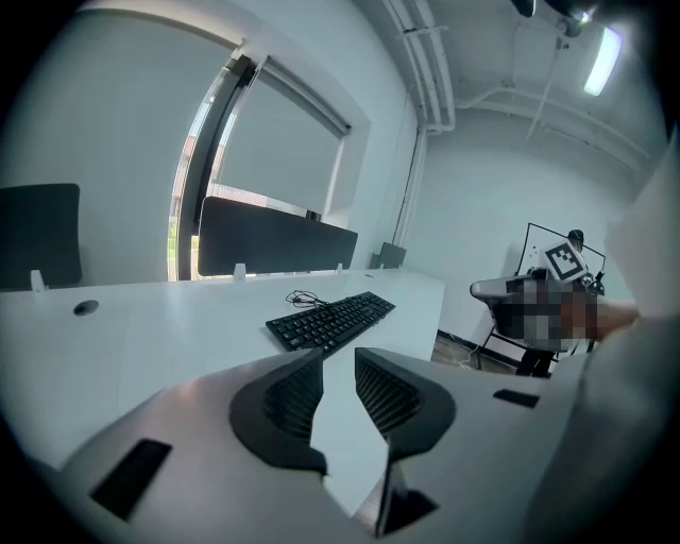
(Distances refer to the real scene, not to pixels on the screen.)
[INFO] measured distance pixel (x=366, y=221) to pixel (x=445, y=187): 1.47m.
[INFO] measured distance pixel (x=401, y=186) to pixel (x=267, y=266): 1.66m.
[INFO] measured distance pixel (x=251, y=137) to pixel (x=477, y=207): 2.35m.
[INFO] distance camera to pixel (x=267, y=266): 0.55m.
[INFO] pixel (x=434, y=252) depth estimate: 1.90m.
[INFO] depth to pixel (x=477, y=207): 1.56m.
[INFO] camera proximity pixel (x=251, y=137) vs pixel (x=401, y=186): Pixel (x=251, y=137).
